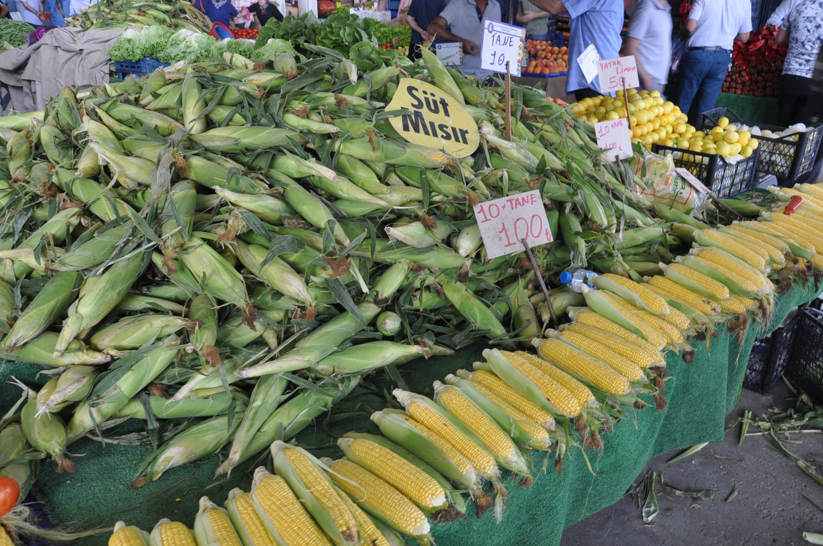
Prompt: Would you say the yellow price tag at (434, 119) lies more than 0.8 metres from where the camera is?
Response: Yep

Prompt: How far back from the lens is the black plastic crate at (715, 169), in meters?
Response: Around 2.29 metres

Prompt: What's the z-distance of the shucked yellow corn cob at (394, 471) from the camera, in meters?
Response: Around 1.09 metres

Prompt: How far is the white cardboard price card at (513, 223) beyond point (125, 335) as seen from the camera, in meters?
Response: Around 0.21 metres

